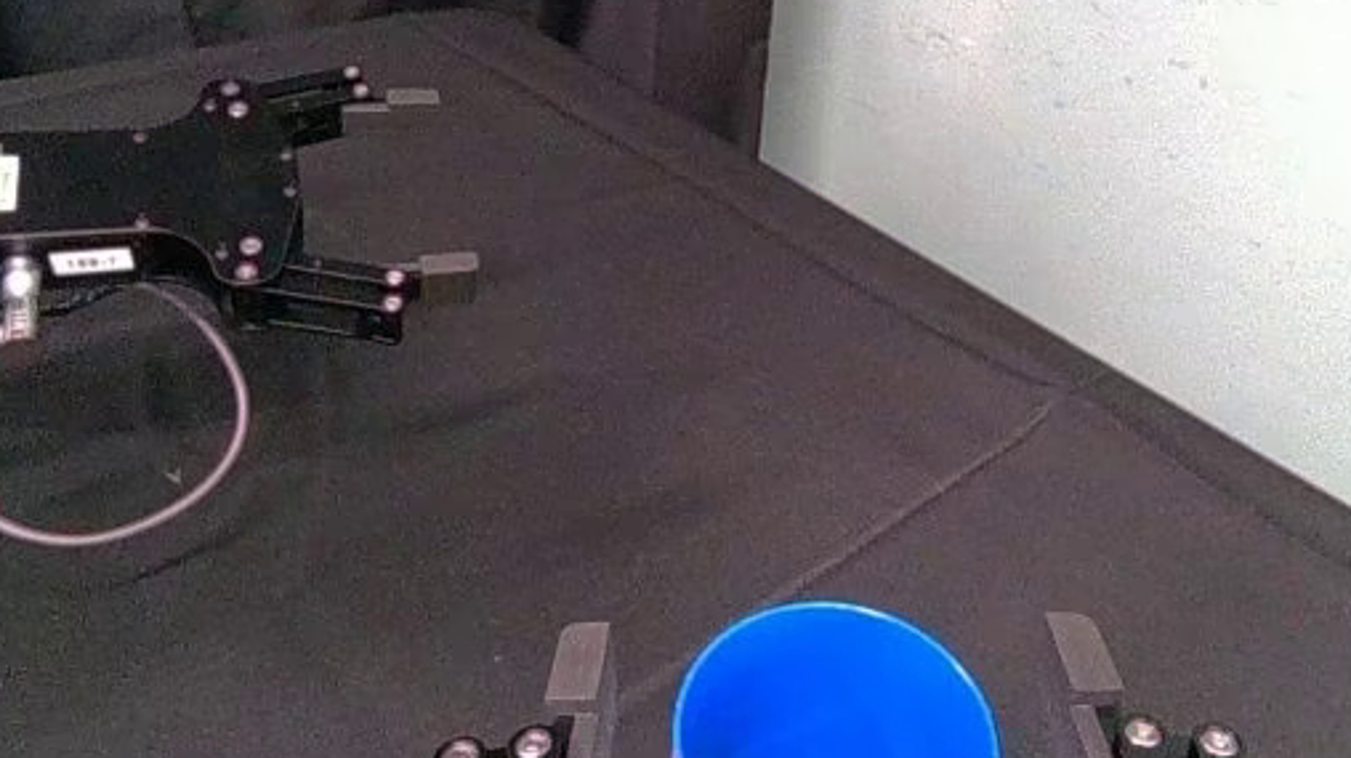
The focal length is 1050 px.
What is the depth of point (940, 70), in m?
0.857
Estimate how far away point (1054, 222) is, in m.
0.815
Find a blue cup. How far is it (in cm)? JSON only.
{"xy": [836, 740], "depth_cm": 25.9}
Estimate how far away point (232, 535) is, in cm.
36.6
